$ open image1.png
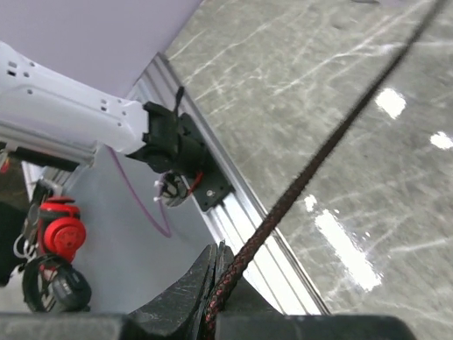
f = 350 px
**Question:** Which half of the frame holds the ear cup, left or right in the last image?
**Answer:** Left

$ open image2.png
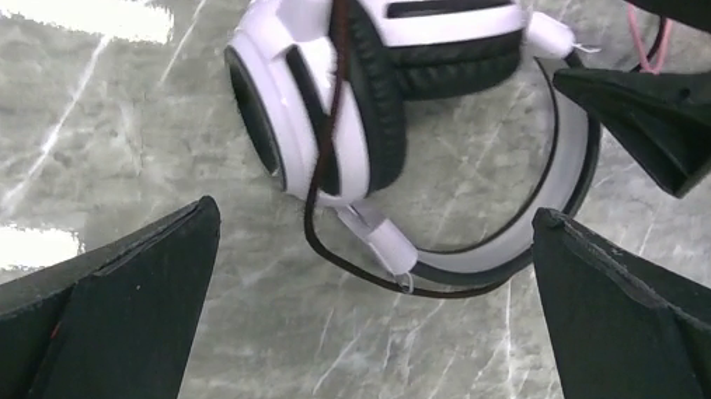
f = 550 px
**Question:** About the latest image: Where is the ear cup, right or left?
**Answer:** Right

